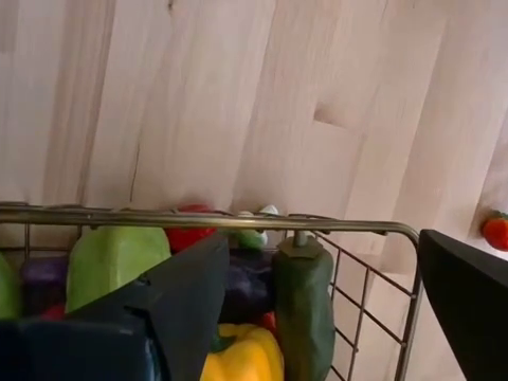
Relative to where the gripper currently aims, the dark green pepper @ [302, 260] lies 0.1 in to the left and 1.9 in down.
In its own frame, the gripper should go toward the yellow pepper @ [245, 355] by 1.4 in to the left and 3.8 in down.
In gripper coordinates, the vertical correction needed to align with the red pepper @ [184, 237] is 2.0 in down.
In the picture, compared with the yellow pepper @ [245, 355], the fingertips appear higher.
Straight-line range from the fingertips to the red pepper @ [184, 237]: 5.4 in.
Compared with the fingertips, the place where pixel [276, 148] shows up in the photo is higher.
